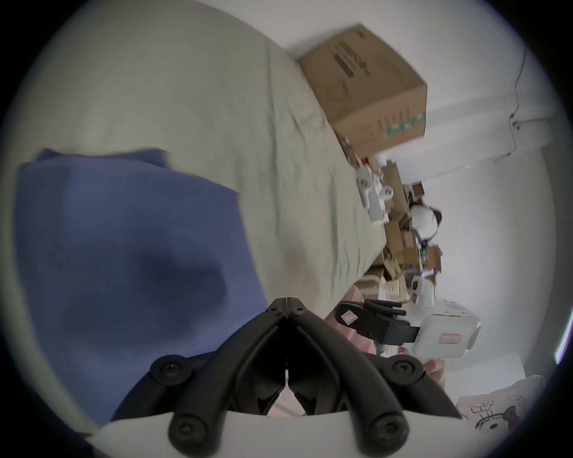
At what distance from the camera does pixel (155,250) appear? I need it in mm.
Roughly 102 mm
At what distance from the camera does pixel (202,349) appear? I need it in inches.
Roughly 4.2 in
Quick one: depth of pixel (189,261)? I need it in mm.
Roughly 122 mm
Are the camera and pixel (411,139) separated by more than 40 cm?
Yep
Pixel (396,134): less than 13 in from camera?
Nope
